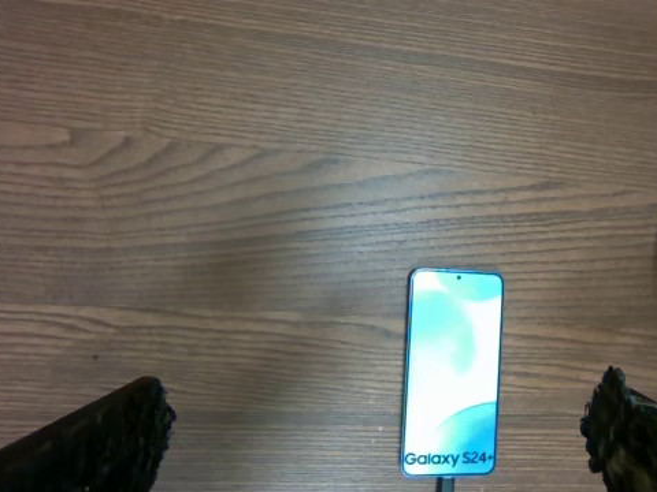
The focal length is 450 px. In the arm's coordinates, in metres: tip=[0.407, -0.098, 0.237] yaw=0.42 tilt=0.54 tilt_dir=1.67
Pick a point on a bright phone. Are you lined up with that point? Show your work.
Bright phone: at (456, 298)
Where the gripper would land: (321, 308)
Gap right in the picture ≈ 0.102 m
Gap up in the picture ≈ 0.008 m
Picture right, in the arm's axes = (cos(yaw), sin(yaw)) = (cos(0.42), sin(0.42)) = (0.913, 0.408)
Picture up, in the arm's axes = (-sin(yaw), cos(yaw)) = (-0.408, 0.913)
Move = gap right × picture right + gap up × picture up = 0.102 × (0.913, 0.408) + 0.008 × (-0.408, 0.913) = (0.090, 0.049) m
Target = tip + move = (0.407, -0.098) + (0.090, 0.049) = (0.497, -0.049) m
Distance to move = √(0.090² + 0.049²) = 0.102 m
Lined up (within 0.02 m)? 0.102 ≥ 0.02, so no
